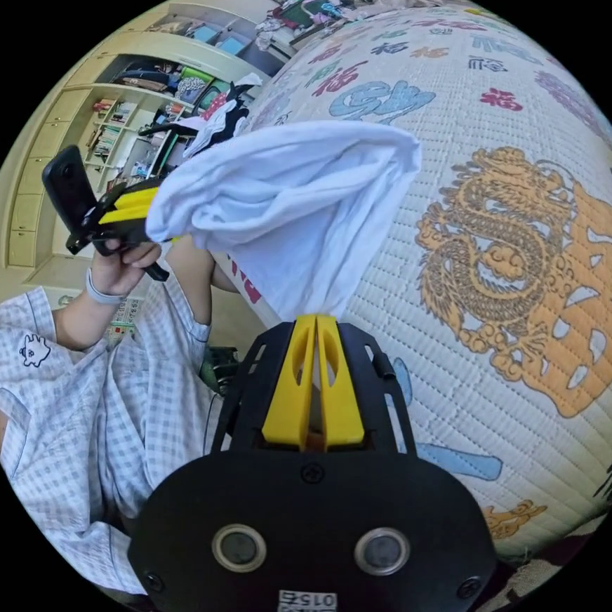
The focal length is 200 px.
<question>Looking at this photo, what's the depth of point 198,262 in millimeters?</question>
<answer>432</answer>
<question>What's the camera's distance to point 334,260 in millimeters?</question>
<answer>144</answer>
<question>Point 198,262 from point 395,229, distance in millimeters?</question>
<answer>449</answer>
